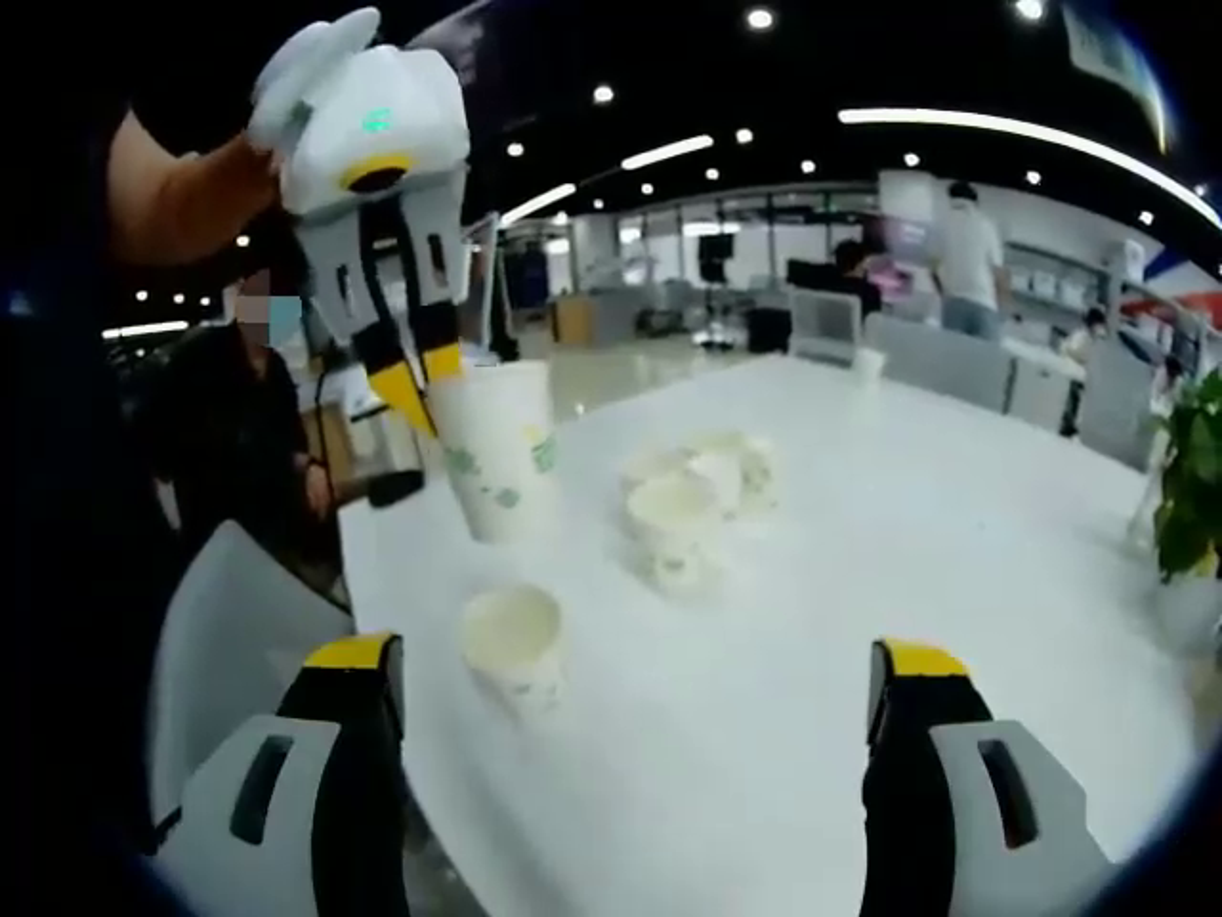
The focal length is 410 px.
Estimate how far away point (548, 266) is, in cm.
516.0
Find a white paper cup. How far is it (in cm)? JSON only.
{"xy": [493, 409], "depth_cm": 17.8}
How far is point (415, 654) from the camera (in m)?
0.290
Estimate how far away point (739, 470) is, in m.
0.394
